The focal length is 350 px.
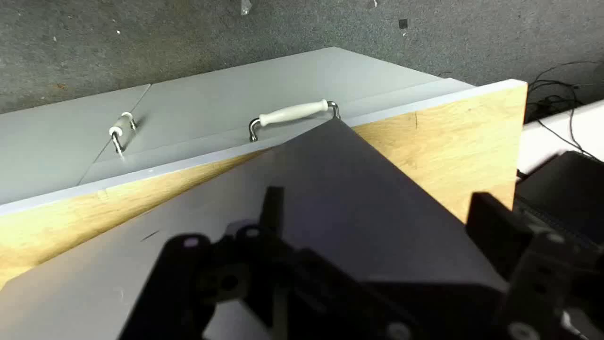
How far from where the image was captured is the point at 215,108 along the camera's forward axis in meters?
0.65

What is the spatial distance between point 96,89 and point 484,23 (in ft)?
4.43

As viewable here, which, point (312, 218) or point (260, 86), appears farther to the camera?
point (260, 86)

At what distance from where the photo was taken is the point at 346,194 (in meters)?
0.24

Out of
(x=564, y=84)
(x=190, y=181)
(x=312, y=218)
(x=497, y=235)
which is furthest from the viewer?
(x=564, y=84)

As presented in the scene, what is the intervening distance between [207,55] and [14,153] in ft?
2.07

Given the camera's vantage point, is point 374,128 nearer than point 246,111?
Yes

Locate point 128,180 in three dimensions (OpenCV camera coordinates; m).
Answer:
(-0.192, 0.011, 0.377)

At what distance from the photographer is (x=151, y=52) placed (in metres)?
1.05

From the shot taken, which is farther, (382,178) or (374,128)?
(374,128)

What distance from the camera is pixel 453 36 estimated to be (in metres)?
1.27

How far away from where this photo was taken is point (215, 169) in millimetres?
394

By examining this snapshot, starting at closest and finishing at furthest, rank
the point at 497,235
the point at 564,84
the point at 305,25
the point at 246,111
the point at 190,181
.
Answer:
the point at 497,235 → the point at 190,181 → the point at 246,111 → the point at 305,25 → the point at 564,84

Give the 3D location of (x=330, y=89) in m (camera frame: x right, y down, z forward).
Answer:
(0.047, -0.148, 0.638)

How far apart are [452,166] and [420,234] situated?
0.33 metres

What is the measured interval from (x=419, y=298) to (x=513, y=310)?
0.02m

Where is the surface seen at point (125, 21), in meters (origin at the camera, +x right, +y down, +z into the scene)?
(-0.514, -0.428, 0.995)

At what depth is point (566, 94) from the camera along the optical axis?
1.52 metres

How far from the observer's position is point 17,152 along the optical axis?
591 mm

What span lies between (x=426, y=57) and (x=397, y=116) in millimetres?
989

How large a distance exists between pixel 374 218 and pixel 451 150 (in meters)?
0.31

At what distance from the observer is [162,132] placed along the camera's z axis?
1.855 ft

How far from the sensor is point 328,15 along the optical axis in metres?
1.13
